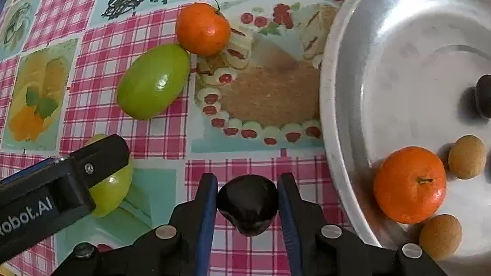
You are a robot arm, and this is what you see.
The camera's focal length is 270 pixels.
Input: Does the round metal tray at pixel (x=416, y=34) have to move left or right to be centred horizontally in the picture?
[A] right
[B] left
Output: B
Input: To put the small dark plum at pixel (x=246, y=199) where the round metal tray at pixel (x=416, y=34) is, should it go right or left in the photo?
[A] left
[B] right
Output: B
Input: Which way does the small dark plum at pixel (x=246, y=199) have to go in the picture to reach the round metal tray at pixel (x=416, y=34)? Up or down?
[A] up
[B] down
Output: A
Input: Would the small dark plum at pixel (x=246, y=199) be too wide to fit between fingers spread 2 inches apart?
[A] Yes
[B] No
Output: B
